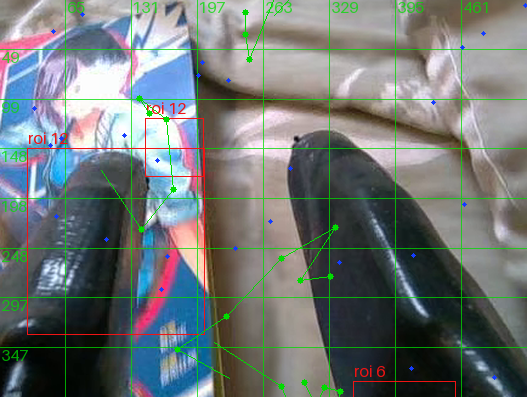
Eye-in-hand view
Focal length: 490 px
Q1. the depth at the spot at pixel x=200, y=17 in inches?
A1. Approximately 9.3 in

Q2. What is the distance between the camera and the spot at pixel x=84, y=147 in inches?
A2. Approximately 7.6 in

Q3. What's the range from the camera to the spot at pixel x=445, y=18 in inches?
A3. Approximately 7.5 in

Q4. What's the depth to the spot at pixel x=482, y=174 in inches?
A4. Approximately 7.0 in

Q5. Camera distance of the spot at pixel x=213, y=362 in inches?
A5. Approximately 6.2 in

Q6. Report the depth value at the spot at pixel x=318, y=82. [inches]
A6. Approximately 8.5 in

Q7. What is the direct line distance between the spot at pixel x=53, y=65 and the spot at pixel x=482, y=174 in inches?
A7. Approximately 7.3 in

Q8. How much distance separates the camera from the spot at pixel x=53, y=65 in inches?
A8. Approximately 8.5 in

